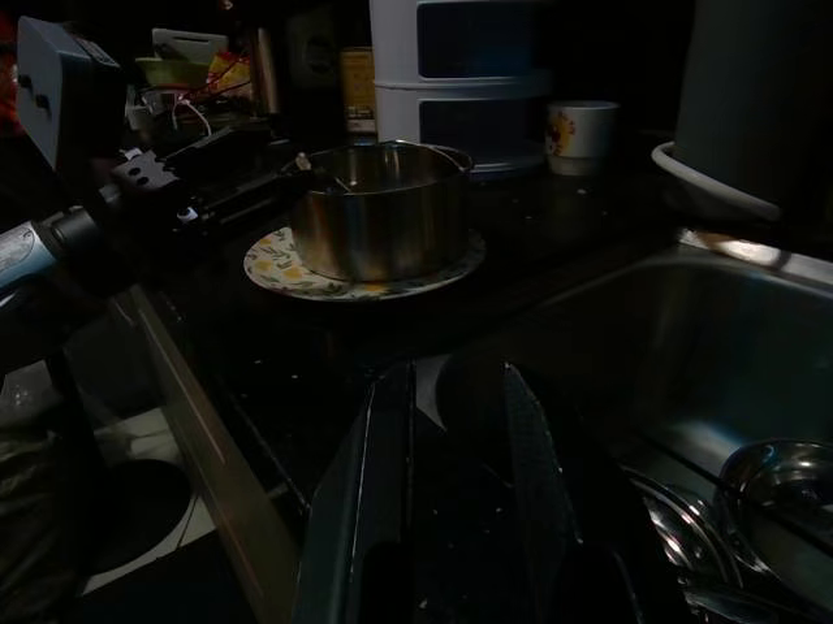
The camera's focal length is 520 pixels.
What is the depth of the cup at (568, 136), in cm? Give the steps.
True size ≈ 7.8 cm
Opposite edges: (545, 134), (609, 140)
Apparent size = sqrt((609 - 545)^2 + (140 - 134)^2) = 64 px
Depth = focal length * true size / apparent size = 520 * 7.8 / 64 = 63.4 cm
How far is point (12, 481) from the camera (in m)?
0.936
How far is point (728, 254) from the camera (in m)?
0.498
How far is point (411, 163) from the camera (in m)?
0.457
